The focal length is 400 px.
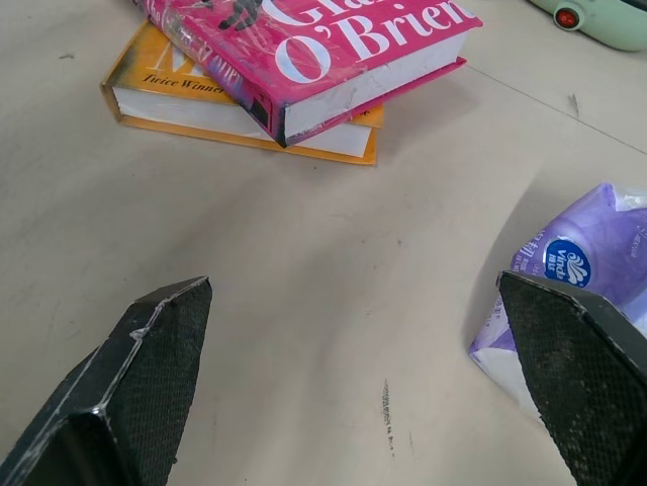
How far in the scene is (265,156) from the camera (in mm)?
221

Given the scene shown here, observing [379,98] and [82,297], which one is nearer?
[82,297]

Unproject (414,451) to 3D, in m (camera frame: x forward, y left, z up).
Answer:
(0.151, -0.037, -0.080)

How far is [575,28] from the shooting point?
399 millimetres

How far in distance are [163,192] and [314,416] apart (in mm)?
126

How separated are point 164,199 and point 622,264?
0.219 metres

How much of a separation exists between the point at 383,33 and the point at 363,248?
0.130 metres

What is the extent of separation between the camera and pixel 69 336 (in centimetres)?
14.9

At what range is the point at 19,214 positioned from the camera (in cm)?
17.5

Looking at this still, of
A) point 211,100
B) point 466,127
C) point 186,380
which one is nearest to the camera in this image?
point 186,380

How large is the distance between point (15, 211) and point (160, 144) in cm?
7.4

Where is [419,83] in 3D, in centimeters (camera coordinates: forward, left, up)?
(25.2, -6.4, 10.1)

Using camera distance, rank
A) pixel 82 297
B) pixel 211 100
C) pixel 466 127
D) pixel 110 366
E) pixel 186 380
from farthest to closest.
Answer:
pixel 466 127, pixel 211 100, pixel 82 297, pixel 186 380, pixel 110 366

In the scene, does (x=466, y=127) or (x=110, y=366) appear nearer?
(x=110, y=366)

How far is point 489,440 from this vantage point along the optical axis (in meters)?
0.157

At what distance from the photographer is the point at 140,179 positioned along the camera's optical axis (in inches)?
7.78

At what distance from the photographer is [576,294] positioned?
0.077m

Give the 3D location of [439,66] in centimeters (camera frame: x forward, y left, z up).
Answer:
(26.2, -8.0, 11.7)

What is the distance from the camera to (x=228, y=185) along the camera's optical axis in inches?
8.10

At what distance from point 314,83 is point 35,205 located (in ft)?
0.464

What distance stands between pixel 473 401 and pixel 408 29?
21.0 cm

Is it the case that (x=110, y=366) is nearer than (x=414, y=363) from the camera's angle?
Yes

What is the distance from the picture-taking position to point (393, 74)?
22.9 centimetres
